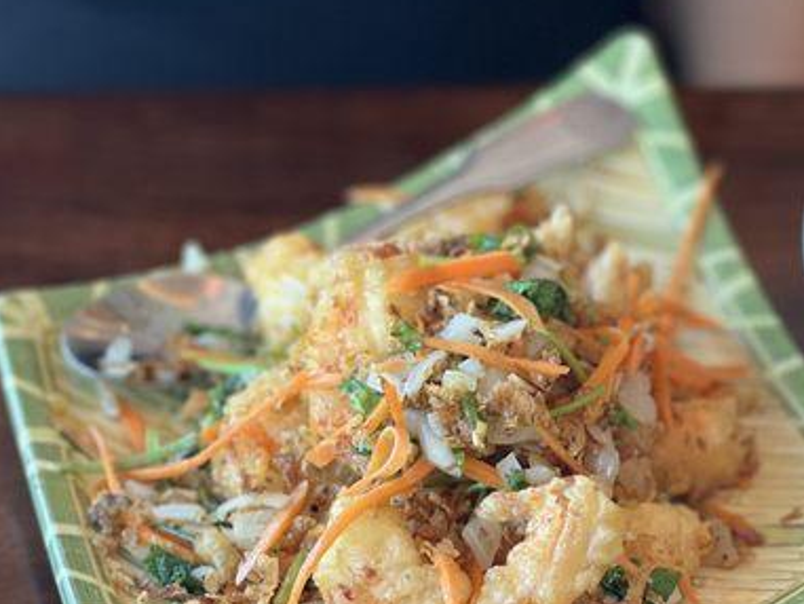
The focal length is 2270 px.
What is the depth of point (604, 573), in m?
0.550
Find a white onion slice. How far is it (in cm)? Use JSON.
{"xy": [250, 503], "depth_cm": 58.3}
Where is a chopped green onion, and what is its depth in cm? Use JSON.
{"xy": [226, 364], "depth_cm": 65.1}
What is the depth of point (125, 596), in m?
0.571
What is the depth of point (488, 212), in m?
0.683
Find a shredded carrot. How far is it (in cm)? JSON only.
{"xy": [237, 427], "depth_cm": 59.3}
